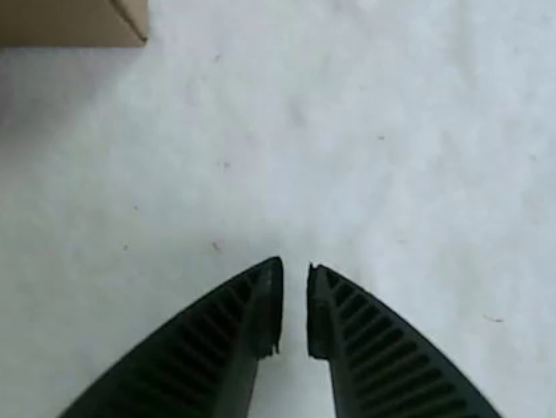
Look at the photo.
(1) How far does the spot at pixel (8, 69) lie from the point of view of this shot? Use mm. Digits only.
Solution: 152
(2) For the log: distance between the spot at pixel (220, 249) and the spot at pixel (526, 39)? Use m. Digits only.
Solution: 0.09
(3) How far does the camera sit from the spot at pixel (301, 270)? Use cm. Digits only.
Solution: 14
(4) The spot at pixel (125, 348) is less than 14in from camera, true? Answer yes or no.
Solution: yes
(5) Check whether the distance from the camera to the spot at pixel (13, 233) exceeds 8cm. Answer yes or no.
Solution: yes
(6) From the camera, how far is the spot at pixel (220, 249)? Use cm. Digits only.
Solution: 15
